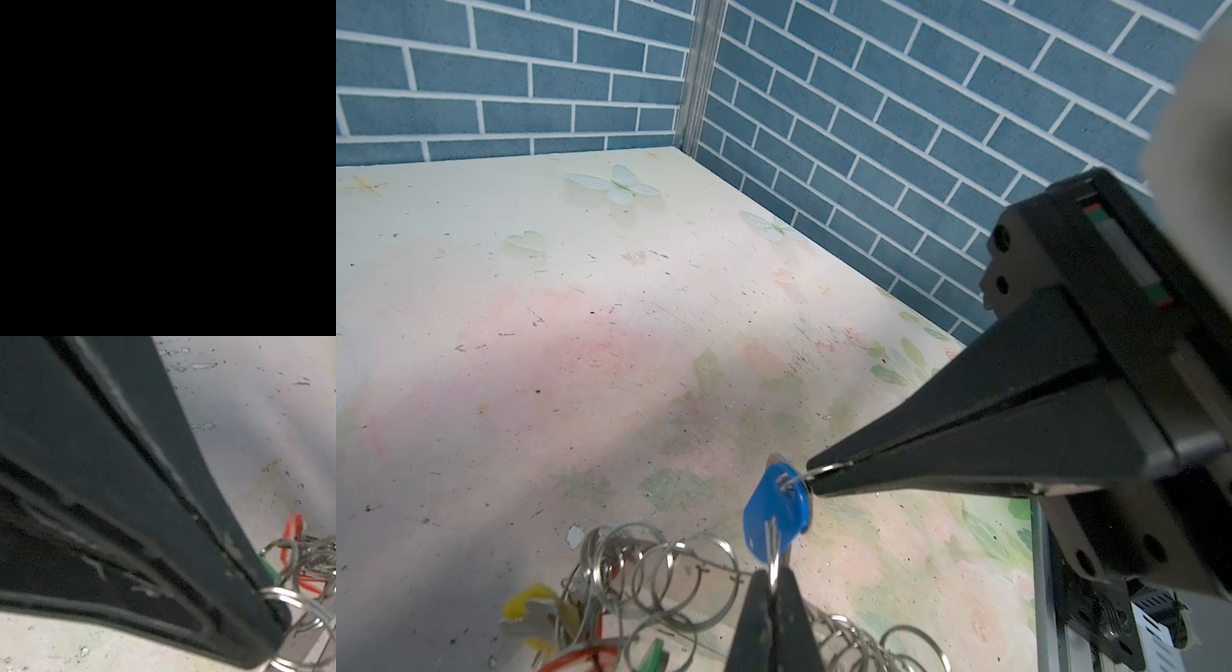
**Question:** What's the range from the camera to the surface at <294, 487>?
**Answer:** 28.0cm.

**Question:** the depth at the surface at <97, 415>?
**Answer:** 7.6cm.

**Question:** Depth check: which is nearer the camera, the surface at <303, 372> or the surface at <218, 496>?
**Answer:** The surface at <218, 496>.

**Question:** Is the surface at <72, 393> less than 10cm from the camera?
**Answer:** Yes.

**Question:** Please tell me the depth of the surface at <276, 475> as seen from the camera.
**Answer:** 28.4cm.

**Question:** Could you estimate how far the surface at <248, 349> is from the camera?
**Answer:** 32.8cm.

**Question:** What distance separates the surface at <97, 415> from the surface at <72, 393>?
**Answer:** 0.4cm.

